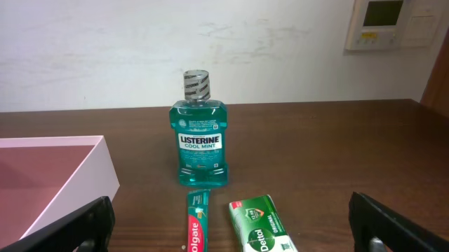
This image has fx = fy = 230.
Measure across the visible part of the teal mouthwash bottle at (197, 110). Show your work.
Physical size ≈ 17.3 cm
Edges: (197, 70), (199, 186)
Size in the image = √((199 − 197)² + (186 − 70)²) = 116 px
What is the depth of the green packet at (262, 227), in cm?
26.6
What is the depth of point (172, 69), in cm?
58.7
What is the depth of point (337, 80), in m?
0.617
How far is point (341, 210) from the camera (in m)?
0.309
